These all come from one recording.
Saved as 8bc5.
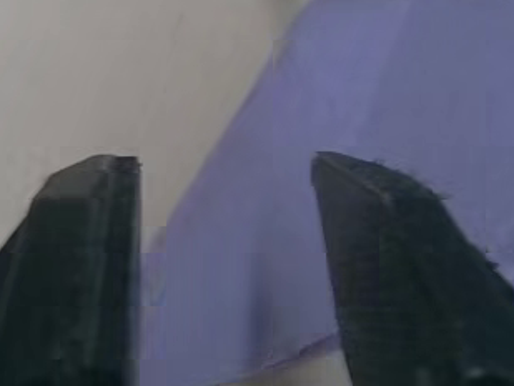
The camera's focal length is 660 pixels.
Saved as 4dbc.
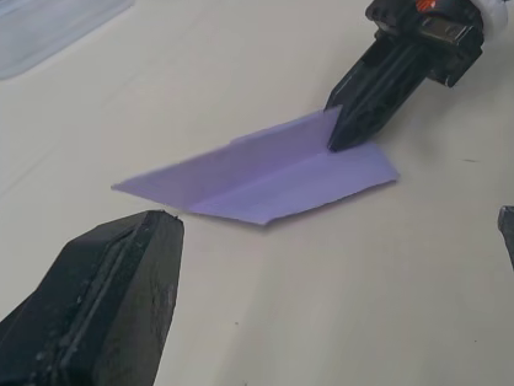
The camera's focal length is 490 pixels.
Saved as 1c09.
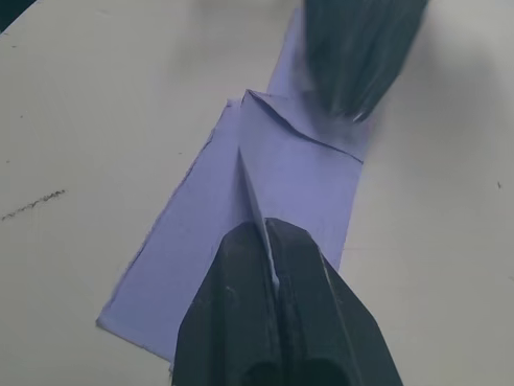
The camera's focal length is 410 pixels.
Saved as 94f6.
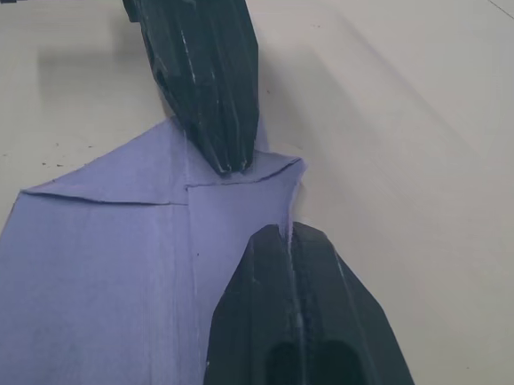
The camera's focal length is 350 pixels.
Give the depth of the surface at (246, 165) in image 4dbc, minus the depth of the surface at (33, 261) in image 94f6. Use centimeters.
17.8 centimetres.
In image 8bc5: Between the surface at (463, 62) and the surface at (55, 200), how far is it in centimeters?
11.8 centimetres.
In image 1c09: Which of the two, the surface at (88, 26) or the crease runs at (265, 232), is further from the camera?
The surface at (88, 26).
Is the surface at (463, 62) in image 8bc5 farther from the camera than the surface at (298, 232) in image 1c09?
Yep.
